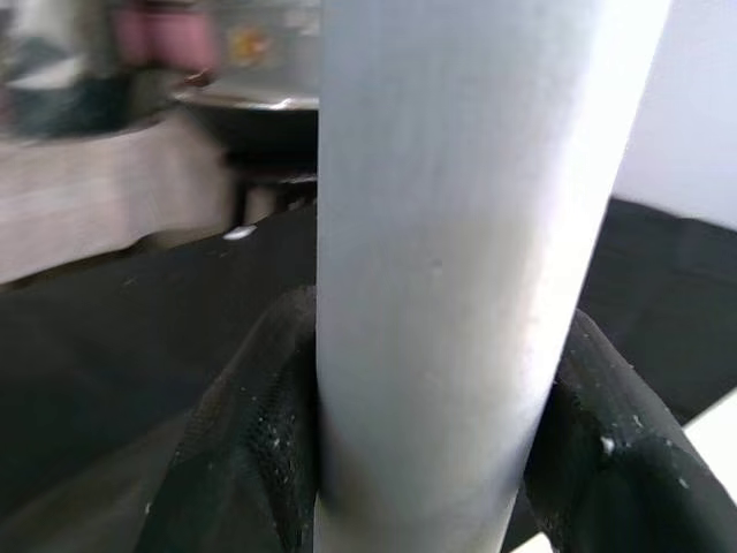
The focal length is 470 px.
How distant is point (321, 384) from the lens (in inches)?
2.61

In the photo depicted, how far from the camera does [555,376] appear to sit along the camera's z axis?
63mm

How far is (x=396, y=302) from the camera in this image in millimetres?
54

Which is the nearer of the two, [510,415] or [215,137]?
[510,415]

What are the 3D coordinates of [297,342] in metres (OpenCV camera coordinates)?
(-0.010, 0.010, 0.067)

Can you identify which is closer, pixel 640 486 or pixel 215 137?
pixel 640 486

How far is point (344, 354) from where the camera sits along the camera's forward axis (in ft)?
0.20

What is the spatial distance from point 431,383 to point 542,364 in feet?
0.05

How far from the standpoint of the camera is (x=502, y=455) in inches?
2.53

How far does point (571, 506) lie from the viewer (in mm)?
62

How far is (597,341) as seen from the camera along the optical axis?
0.07 m

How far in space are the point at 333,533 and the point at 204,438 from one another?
0.03m

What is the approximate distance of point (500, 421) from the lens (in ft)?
0.20

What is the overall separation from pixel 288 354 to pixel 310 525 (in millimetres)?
26

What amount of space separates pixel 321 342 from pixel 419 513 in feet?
0.09

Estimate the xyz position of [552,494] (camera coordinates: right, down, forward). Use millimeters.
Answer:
(26, 31, 65)

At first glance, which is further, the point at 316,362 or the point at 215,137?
the point at 215,137

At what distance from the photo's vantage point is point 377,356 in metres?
0.06

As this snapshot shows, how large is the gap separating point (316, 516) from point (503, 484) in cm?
3.1

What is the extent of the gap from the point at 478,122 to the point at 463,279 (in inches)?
0.67

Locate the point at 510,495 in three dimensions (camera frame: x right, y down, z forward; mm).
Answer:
(22, 35, 72)
